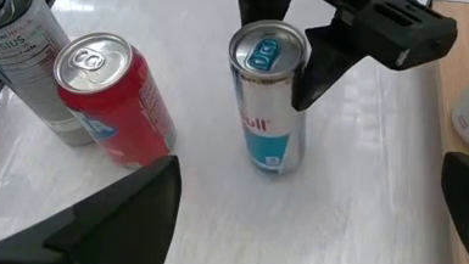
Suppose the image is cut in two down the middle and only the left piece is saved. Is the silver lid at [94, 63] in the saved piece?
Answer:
yes
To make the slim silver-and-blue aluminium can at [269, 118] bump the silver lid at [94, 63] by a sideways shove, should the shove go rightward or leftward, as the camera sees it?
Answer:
leftward
